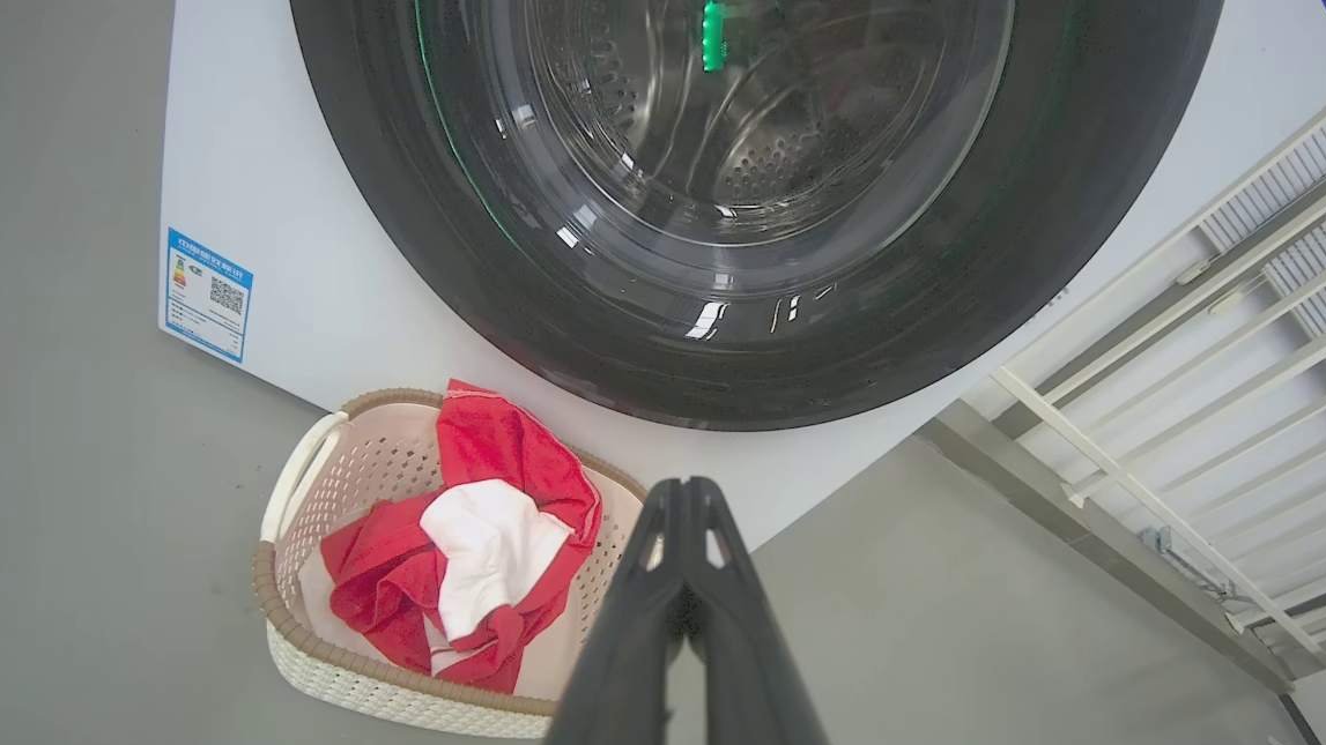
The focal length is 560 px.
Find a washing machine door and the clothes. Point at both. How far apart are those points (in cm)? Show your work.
Washing machine door: at (406, 173), depth ≈ 33.5 cm
Clothes: at (389, 578), depth ≈ 36.3 cm
Gap in the image plane ≈ 25.4 cm
Depth gap = 36.3 - 33.5 = 2.8 cm
Straight-line distance = √(gap in the image plane² + depth gap²) = √(25.4² + 2.8²) = 25.6 cm
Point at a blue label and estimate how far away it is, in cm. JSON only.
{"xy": [207, 295], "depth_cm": 43.9}
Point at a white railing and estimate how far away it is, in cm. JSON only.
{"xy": [1215, 380], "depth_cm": 128.4}
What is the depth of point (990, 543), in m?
1.21
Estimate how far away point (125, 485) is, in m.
0.40
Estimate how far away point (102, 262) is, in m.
0.49
